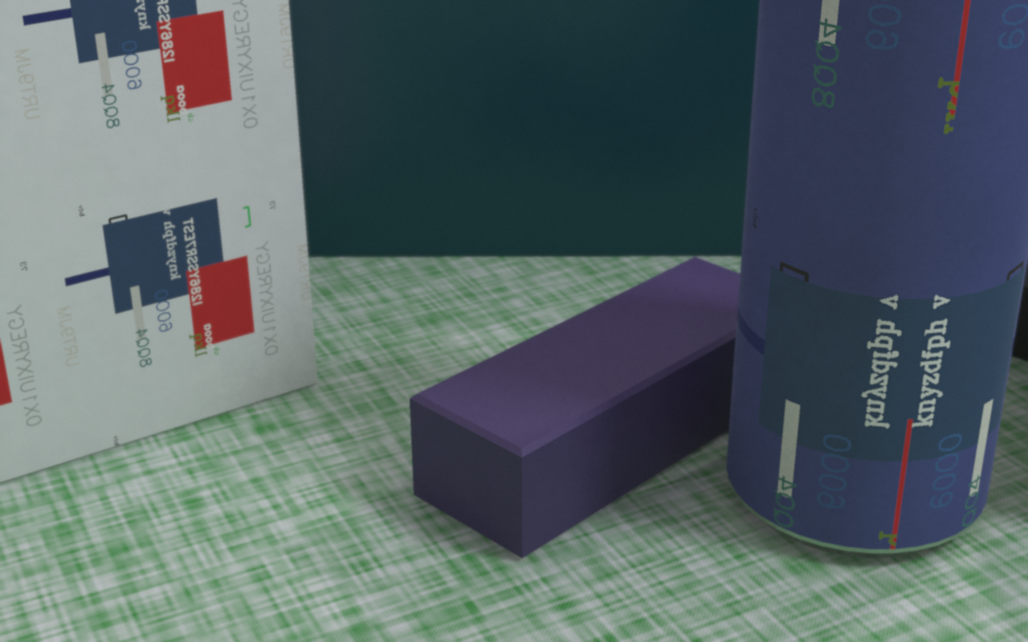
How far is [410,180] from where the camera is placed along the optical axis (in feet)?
1.338

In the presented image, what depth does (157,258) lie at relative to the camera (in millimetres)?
319

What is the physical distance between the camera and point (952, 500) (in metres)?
0.288

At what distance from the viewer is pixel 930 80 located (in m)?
0.245

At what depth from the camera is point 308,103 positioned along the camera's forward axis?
0.398 metres

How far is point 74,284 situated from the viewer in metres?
0.310

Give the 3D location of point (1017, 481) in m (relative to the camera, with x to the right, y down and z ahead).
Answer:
(0.107, 0.034, 0.318)

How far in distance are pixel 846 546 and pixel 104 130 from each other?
168 millimetres

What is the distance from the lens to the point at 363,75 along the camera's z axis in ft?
1.293

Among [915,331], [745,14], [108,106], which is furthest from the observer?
[745,14]

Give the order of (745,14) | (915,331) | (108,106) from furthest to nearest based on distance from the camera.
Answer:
(745,14), (108,106), (915,331)

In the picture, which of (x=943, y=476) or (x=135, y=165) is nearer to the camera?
(x=943, y=476)

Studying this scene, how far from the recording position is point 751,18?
386mm

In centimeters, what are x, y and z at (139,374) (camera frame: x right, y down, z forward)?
(-8.2, 1.2, 32.7)

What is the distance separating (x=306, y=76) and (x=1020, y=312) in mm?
190

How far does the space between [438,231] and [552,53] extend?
2.34 inches

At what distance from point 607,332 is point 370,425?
0.193 ft

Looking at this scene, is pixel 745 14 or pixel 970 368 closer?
pixel 970 368

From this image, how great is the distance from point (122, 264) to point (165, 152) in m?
0.025

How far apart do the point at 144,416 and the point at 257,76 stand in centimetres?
7.9

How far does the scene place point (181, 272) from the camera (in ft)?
1.060

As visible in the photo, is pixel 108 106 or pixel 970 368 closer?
pixel 970 368

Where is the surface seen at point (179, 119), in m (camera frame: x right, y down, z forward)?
(-0.069, -0.042, 0.309)
